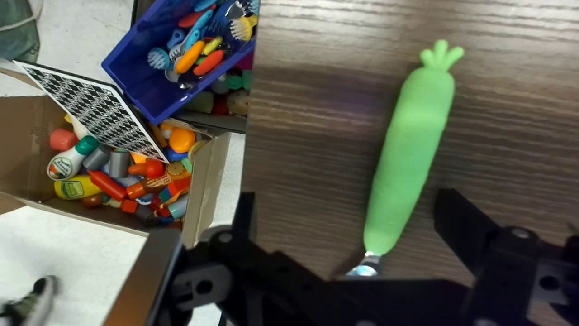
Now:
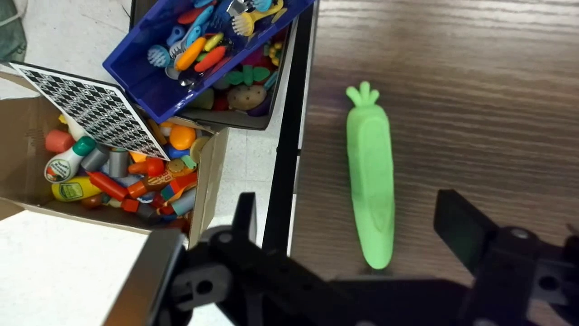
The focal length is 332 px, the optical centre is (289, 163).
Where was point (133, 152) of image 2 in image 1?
[133, 153]
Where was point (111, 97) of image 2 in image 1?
[108, 96]
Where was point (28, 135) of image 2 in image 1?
[33, 132]
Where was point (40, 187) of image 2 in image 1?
[42, 184]
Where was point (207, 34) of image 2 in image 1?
[206, 37]
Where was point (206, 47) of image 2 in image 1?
[205, 50]
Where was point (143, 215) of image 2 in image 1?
[140, 216]
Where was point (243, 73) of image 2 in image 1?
[242, 78]
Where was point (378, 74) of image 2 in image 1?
[323, 68]
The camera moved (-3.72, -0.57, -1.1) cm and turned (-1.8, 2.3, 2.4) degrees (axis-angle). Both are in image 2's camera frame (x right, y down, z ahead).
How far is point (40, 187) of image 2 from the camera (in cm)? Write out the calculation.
In image 1: (42, 184)
Lens distortion: small
Without the rotation = (42, 184) rotated by (1.8, -2.3, -2.4) degrees = (22, 185)
Disparity in x = 22 - 40 = -18 px
Pixels from centre = 22 - 289 = -267 px
Depth = (focal length × move right - pixels from centre × move ahead) / disparity = (332 × (-3.72) - (-267) × (-1.1)) / (-18) = (-1235.04 - 293.7) / (-18) = -1528.74 / (-18) = 84.9 cm
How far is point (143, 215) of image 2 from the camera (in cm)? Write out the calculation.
In image 1: (140, 216)
Lens distortion: small
Without the rotation = (140, 216) rotated by (1.8, -2.3, -2.4) degrees = (127, 213)
Disparity in x = 127 - 143 = -16 px
Pixels from centre = 127 - 289 = -162 px
Depth = (focal length × move right - pixels from centre × move ahead) / disparity = (332 × (-3.72) - (-162) × (-1.1)) / (-16) = (-1235.04 - 178.2) / (-16) = -1413.24 / (-16) = 88.3 cm
